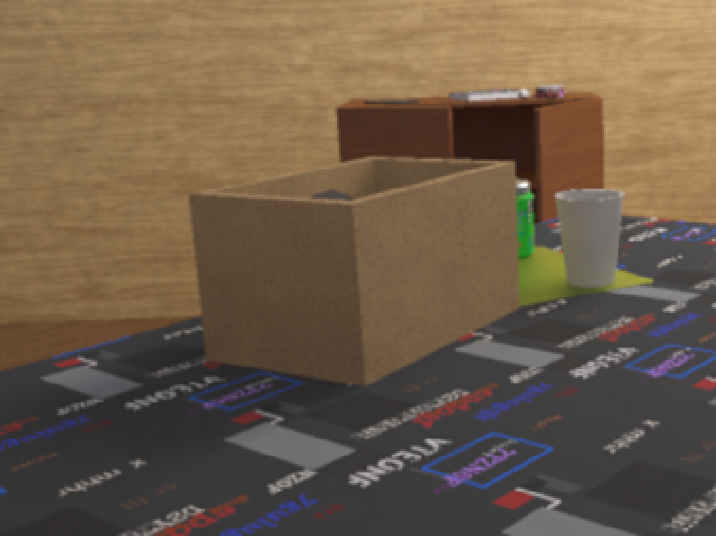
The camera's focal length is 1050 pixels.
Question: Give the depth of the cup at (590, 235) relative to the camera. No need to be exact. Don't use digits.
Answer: One hundred twenty-six centimetres

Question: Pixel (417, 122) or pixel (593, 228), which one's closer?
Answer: Pixel (593, 228)

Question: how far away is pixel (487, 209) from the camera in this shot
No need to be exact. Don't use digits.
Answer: One hundred thirteen centimetres

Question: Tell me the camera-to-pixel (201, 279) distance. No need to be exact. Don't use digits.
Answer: One hundred seven centimetres

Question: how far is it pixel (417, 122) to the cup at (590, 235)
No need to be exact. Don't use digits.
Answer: One hundred sixty-two centimetres

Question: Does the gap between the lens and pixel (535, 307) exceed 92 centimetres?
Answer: Yes

